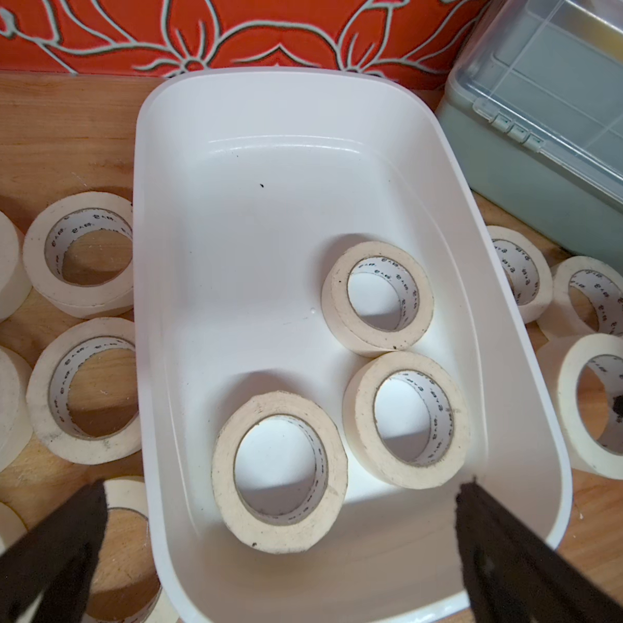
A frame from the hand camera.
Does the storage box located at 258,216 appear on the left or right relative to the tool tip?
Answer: Left.
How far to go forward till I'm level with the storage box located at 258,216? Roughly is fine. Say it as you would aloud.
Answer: Thirty-five centimetres.
